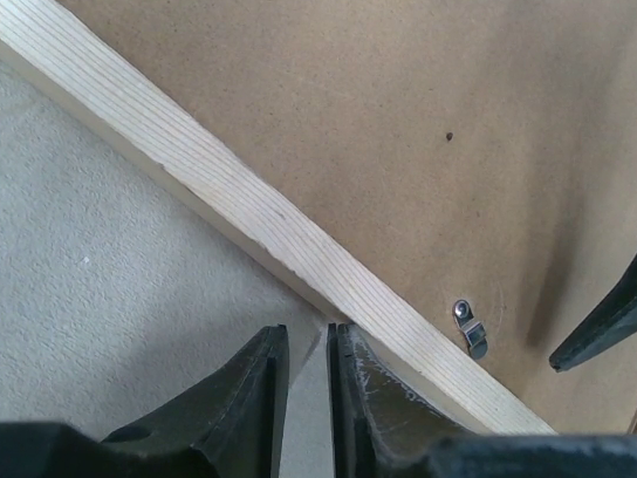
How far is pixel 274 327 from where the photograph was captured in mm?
140

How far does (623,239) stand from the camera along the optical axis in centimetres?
21.6

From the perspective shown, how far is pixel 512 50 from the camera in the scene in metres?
0.186

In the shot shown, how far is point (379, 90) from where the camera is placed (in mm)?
160

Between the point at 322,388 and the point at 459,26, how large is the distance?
0.131 m

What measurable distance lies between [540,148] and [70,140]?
161mm

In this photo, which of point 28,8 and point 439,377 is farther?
point 439,377

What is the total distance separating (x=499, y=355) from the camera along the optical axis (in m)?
0.182

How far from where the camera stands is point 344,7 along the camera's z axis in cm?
15.5

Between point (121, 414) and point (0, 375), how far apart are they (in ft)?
0.098

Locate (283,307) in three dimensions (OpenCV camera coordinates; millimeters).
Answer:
(-10, 21, 152)

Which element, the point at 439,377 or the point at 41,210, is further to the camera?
the point at 439,377

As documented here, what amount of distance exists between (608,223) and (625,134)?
41 millimetres

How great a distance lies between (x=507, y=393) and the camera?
17.4 centimetres

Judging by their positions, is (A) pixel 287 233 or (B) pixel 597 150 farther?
(B) pixel 597 150

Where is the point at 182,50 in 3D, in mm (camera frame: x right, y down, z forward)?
(-35, -49, 133)

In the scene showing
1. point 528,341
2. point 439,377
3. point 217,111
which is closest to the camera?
point 217,111

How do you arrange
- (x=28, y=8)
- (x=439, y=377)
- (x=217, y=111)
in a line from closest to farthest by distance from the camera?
(x=28, y=8), (x=217, y=111), (x=439, y=377)

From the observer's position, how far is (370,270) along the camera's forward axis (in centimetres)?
15.7

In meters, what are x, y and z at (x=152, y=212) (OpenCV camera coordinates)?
(-0.044, -0.007, 0.135)

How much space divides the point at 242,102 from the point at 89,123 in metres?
0.039

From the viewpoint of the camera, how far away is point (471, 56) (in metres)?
0.177

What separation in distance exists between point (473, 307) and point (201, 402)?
118 mm
